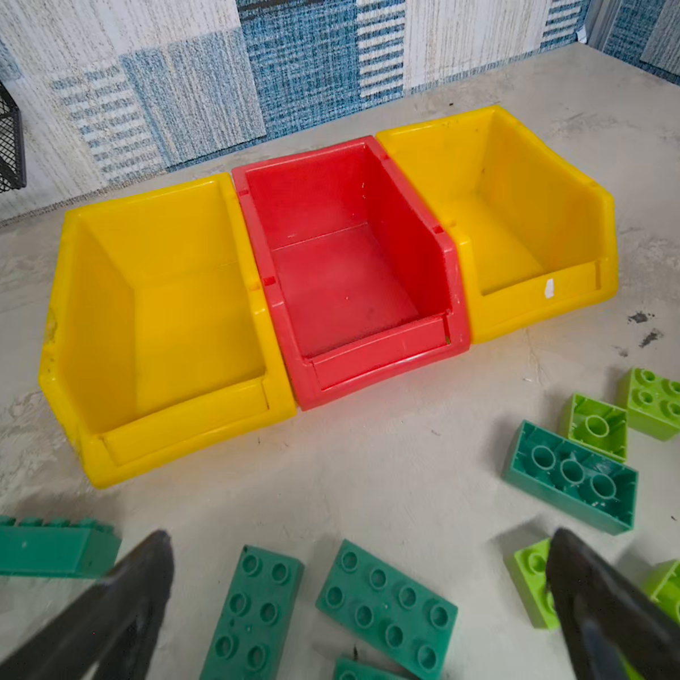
**Question:** Is the robot hand farther right than the yellow bin at pixel (526, 216)?
[A] Yes
[B] No
**Answer:** B

**Question:** From the small teal brick at pixel (552, 468), is the gripper toward the left or right edge of the image?
[A] right
[B] left
**Answer:** B

**Question:** Would carrying the yellow bin at pixel (526, 216) to the small teal brick at pixel (552, 468) move it farther from the camera or closer to the camera?
[A] farther
[B] closer
**Answer:** B

**Question:** To head to the yellow bin at pixel (526, 216), should the small teal brick at pixel (552, 468) move down or up in the image?
[A] up
[B] down
**Answer:** A

